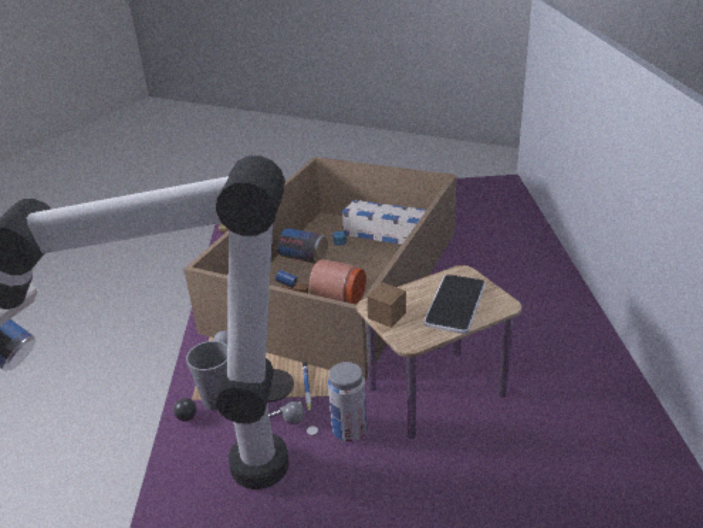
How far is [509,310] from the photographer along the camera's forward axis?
43.96 inches

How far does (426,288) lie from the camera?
3.870 feet

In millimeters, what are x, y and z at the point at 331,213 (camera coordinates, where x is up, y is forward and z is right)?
(143, 1850, -57)

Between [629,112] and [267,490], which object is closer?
[267,490]

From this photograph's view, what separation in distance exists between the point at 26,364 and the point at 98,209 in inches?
74.69

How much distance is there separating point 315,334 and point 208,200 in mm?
521

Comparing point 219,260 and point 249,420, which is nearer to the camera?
point 249,420

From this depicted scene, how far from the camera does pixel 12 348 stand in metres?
0.954

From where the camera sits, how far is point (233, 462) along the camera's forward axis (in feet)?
3.531

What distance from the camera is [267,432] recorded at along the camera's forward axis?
104.6 centimetres

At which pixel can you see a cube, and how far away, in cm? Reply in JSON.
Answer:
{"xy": [387, 304], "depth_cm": 106.9}

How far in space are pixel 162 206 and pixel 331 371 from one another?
1.427 feet

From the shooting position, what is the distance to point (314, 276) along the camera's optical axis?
145.7cm

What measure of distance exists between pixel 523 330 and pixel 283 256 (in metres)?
0.609

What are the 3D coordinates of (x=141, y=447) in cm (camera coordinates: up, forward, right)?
(-58.7, 206.3, -67.1)

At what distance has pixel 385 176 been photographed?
5.625 feet

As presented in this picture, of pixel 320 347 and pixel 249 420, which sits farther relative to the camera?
pixel 320 347

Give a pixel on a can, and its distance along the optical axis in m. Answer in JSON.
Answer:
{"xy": [303, 246], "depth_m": 1.599}

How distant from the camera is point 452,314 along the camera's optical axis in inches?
43.31

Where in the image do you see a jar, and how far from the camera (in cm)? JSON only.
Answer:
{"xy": [347, 400], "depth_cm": 109.2}
